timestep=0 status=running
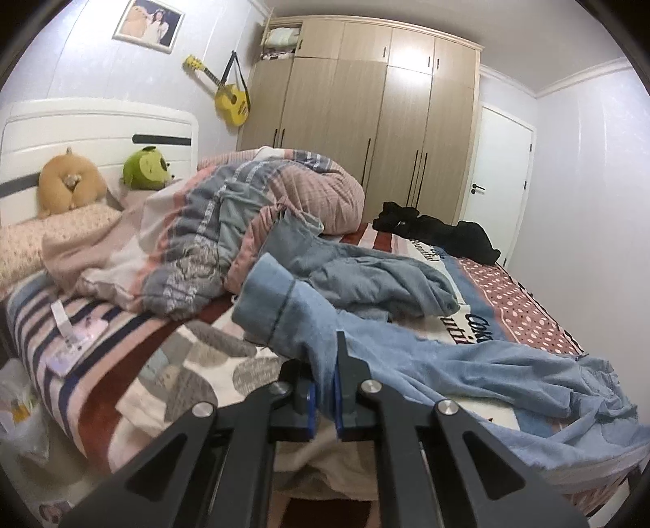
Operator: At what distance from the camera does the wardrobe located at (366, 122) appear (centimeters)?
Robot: 185
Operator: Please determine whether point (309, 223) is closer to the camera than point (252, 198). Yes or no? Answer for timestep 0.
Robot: No
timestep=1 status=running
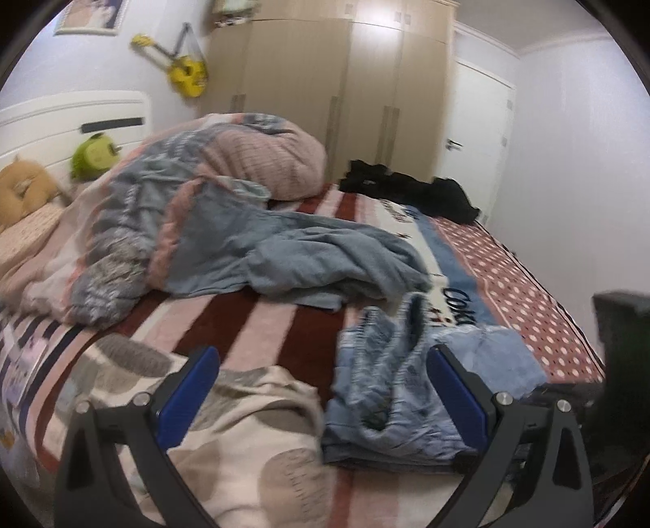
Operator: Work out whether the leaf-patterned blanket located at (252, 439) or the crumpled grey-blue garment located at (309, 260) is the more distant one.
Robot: crumpled grey-blue garment
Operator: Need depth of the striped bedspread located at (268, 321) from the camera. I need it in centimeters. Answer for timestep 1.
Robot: 34
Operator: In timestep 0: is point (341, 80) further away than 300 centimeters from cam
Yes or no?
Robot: No
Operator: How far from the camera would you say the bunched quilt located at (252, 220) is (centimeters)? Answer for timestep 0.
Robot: 47
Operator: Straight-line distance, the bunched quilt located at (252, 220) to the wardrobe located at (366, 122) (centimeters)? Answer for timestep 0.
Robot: 190
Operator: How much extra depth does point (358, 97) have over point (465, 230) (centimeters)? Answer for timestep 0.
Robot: 72
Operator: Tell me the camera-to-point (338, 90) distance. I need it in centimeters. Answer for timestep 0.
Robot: 177
